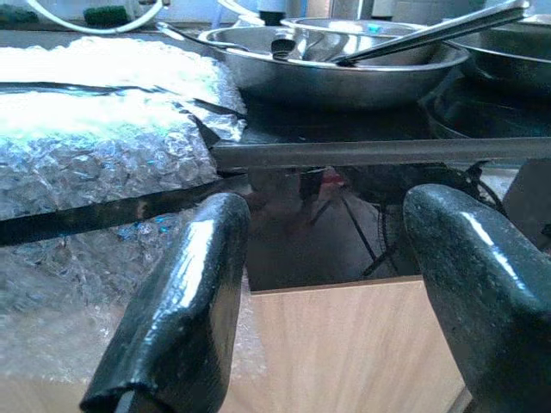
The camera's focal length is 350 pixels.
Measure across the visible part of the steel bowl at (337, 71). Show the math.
True size ≈ 14.1 cm
Endpoints: (220, 59), (439, 82)
Size in the image = √((439 − 220)² + (82 − 59)²) = 220 px
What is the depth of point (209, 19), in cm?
57.6
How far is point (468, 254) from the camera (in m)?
0.066
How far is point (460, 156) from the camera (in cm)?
20.5
